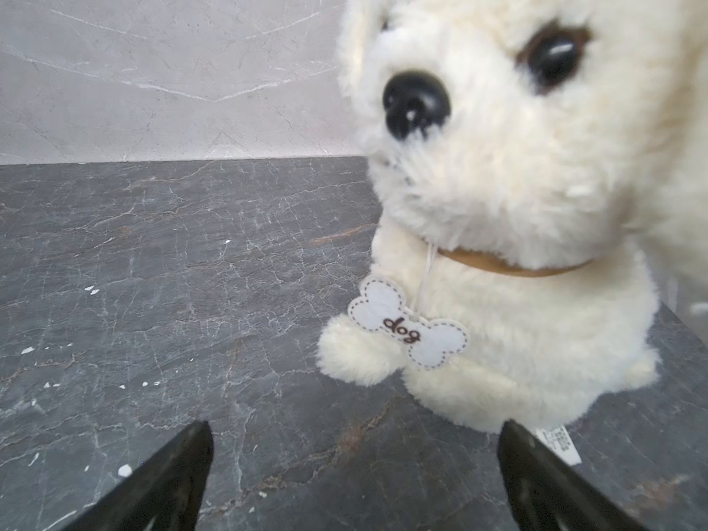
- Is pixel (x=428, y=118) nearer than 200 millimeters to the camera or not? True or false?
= True.
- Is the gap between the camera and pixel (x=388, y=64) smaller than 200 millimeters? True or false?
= True.
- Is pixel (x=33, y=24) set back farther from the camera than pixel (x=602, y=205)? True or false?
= True.
